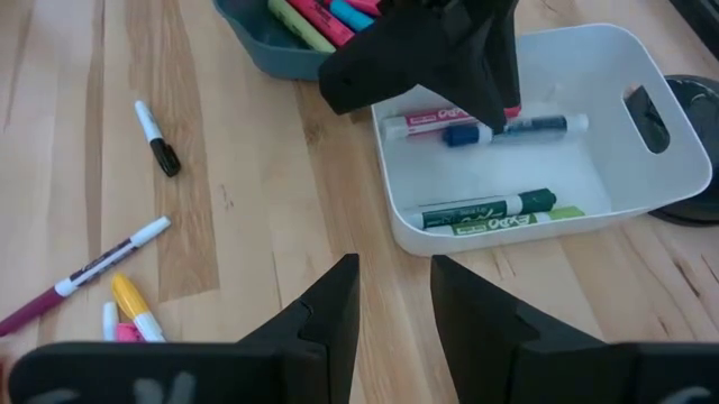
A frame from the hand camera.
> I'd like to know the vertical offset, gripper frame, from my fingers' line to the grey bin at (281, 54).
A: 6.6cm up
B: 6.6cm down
A
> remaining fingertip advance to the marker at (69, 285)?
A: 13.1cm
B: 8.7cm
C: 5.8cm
A
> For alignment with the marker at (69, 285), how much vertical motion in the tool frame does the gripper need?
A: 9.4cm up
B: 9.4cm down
B
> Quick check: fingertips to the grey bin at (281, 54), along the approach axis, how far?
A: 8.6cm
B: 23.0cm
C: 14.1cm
B
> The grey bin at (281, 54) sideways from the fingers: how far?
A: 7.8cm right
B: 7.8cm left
B
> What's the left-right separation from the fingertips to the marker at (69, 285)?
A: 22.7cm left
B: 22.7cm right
A
